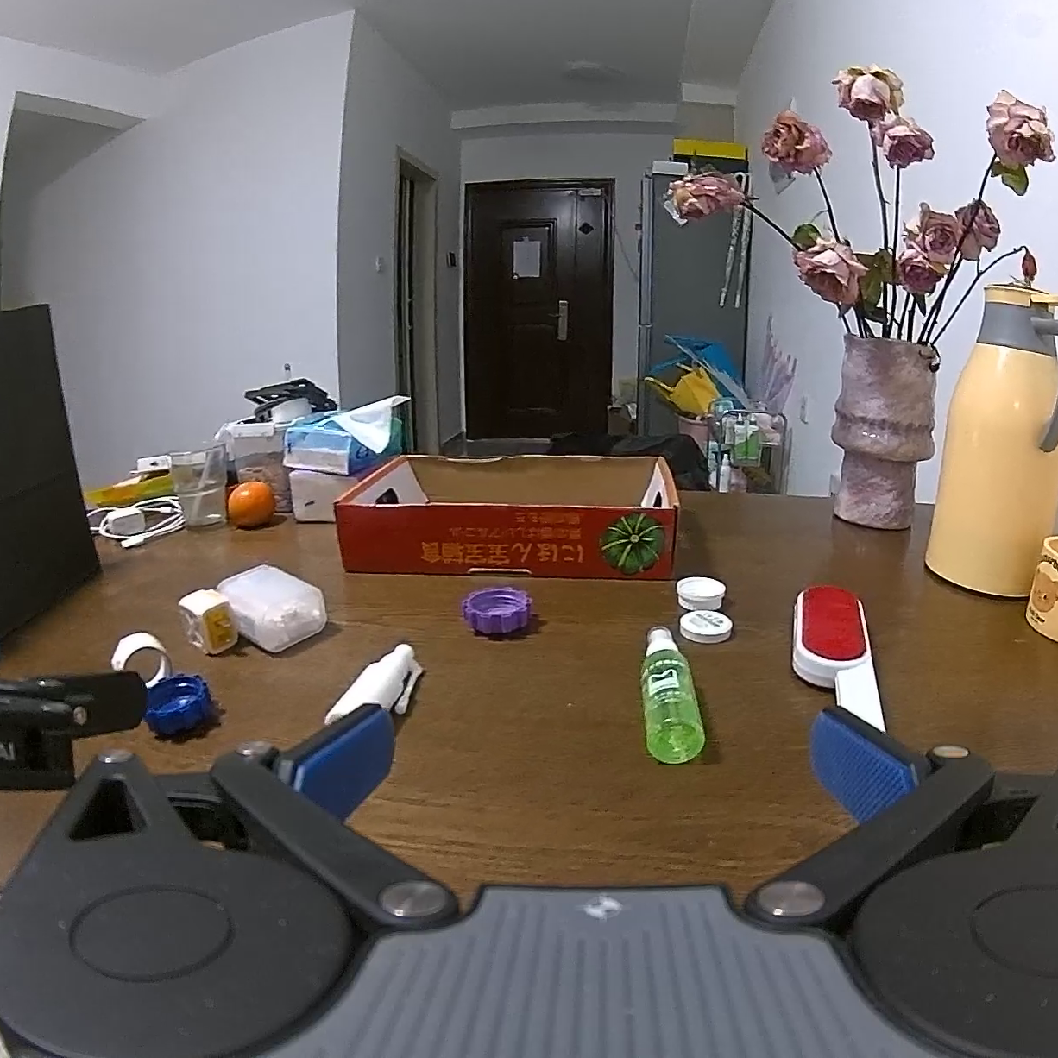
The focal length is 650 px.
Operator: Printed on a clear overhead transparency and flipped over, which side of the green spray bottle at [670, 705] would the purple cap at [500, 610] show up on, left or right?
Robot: Right
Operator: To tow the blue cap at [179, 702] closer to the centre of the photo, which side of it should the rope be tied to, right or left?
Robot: Right
